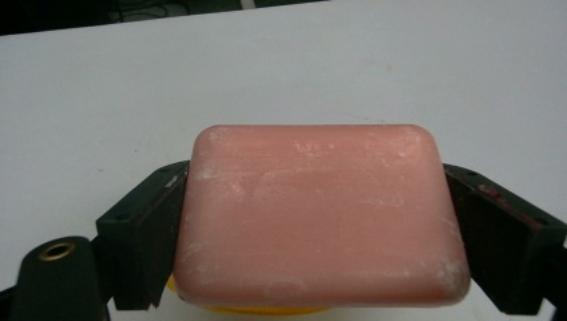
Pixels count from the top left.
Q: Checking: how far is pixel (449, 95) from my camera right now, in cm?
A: 26.5 cm
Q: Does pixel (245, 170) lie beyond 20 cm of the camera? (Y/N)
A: N
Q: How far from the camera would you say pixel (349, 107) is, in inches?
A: 9.9 in
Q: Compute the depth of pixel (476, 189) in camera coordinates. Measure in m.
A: 0.076 m
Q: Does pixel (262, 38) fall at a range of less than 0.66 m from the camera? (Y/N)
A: Y
